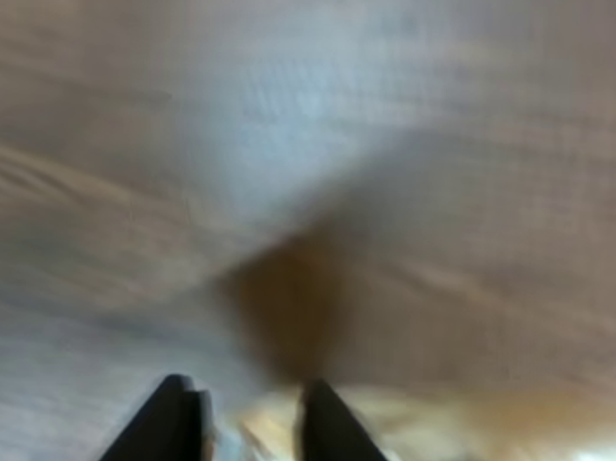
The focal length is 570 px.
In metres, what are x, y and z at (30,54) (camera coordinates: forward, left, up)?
(0.257, 0.135, 0.086)

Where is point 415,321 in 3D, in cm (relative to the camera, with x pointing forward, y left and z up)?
(33.3, -6.0, -5.2)

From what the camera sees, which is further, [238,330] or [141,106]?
[238,330]

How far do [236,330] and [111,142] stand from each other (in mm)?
121

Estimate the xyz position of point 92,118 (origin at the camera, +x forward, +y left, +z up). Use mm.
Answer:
(270, 108, 56)

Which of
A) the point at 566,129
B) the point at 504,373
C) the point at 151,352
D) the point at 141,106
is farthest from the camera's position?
the point at 504,373

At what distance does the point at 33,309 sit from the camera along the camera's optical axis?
0.283m

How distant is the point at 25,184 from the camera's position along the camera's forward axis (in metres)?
0.269

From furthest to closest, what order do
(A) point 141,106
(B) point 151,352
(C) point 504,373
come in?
(C) point 504,373 → (B) point 151,352 → (A) point 141,106

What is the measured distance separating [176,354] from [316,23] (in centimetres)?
19.1

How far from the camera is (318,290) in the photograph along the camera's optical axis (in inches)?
12.45

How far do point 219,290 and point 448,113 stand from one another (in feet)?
0.512

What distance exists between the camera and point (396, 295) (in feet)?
1.074

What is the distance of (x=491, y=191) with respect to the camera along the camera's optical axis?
1.073 feet

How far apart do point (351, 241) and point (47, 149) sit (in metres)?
0.166

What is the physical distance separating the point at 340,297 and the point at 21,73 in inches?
8.01

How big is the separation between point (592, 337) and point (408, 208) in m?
0.144

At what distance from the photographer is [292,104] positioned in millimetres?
291

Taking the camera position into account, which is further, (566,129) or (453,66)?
(566,129)

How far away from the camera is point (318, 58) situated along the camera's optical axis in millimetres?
289

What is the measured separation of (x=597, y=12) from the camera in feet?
1.046

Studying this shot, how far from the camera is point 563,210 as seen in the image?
34.0 centimetres
